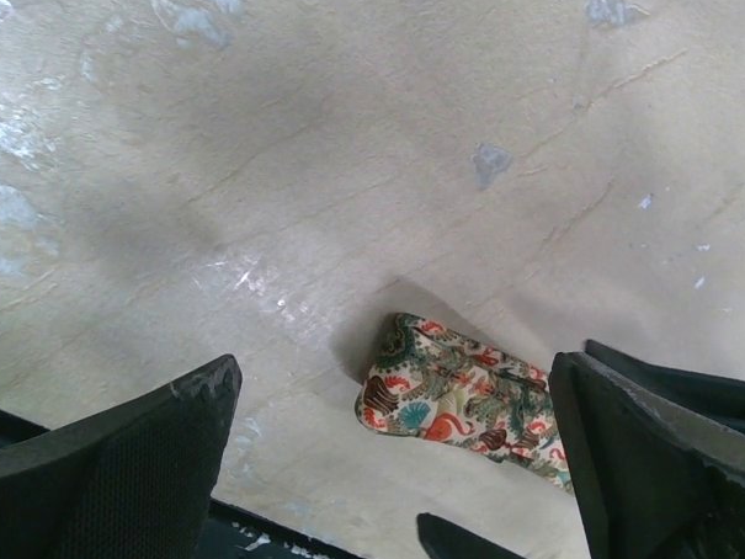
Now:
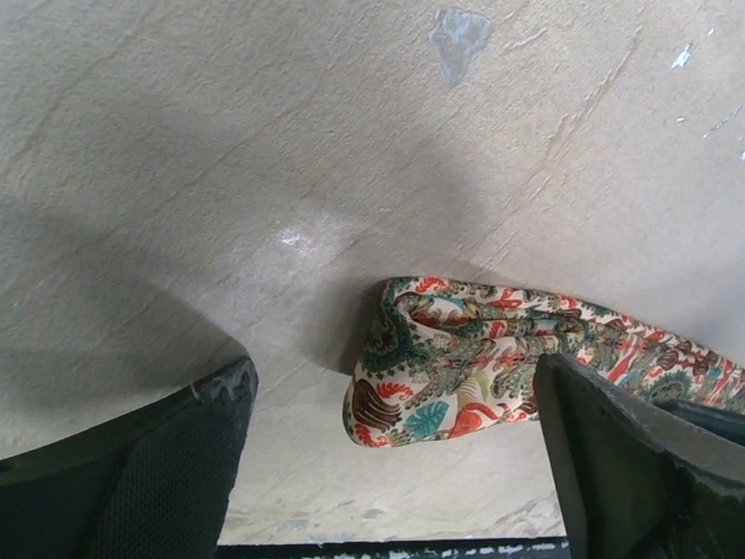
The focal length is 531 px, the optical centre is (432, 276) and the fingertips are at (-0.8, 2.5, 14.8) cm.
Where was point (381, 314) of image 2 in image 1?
[395, 327]
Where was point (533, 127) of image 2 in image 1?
[532, 228]
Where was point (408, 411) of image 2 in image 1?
[403, 403]
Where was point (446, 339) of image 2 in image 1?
[438, 349]
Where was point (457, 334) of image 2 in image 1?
[447, 349]
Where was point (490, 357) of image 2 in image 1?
[468, 379]
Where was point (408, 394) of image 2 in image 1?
[406, 387]
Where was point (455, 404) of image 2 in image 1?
[435, 410]
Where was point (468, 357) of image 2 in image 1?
[452, 368]
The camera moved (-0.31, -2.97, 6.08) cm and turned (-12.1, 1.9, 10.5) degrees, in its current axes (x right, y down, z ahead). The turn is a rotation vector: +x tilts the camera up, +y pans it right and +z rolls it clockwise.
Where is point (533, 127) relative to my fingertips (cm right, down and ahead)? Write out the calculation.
Match in image 1: (532, 228)
Lens distortion: small
With the camera's turn undone = (532, 228) rotated by (12.1, -1.9, -10.5) degrees = (497, 95)
Disparity in x = 497 − 533 = -36 px
Pixels from centre = 497 − 432 = 65 px
Depth = (focal length × move right − pixels from centre × move ahead) ÷ disparity = (531 × (-0.31) − 65 × 6.08) ÷ (-36) = (-164.61 − 395.2) ÷ (-36) = -559.81 ÷ (-36) = 15.6 cm
Right of the camera = (x − centre x) × depth ÷ focal length = (533 − 432) × 15.6 ÷ 531 = 3.0 cm
Down from the camera = (y − centre y) × depth ÷ focal length = (127 − 276) × 15.6 ÷ 531 = -4.4 cm
Offset = (right, down, depth) − fingertips = (3.0, -4.4, 15.6) − (-0.8, 2.5, 14.8) = (3.8, -6.9, 0.8) cm
Between the fingers? no
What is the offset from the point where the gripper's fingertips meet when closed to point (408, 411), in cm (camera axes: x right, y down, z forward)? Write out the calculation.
Match in image 1: (403, 403)
Lens distortion: small
With the camera's turn undone = (403, 403) rotated by (12.1, -1.9, -10.5) degrees = (399, 294)
Disparity in y = 294 − 411 = -117 px
Pixels from centre = 294 − 276 = 18 px
Depth = (focal length × move down − pixels from centre × move ahead) ÷ disparity = (531 × (-2.97) − 18 × 6.08) ÷ (-117) = (-1577.07 − 109.44) ÷ (-117) = -1686.51 ÷ (-117) = 14.4 cm
Right of the camera = (x − centre x) × depth ÷ focal length = (408 − 432) × 14.4 ÷ 531 = -0.7 cm
Down from the camera = (y − centre y) × depth ÷ focal length = (411 − 276) × 14.4 ÷ 531 = 3.7 cm
Offset = (right, down, depth) − fingertips = (-0.7, 3.7, 14.4) − (-0.8, 2.5, 14.8) = (0.1, 1.2, -0.4) cm
Between the fingers? yes
